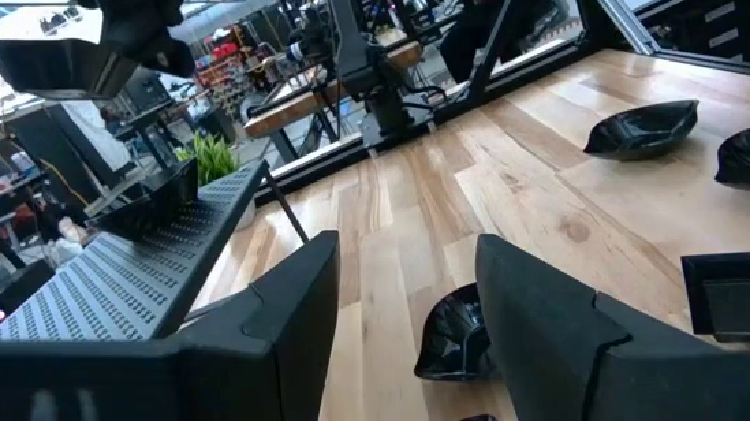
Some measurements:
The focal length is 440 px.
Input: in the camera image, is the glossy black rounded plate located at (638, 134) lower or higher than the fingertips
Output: Higher
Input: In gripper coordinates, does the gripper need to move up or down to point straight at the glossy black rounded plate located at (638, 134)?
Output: Down
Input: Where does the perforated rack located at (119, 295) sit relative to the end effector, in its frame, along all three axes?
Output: Left 0.201 meters; down 0.137 meters; forward 0.179 meters
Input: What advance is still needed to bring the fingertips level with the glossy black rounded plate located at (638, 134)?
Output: 0.310 meters
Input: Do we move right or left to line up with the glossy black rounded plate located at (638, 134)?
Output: Right
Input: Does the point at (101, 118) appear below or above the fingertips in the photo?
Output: Above
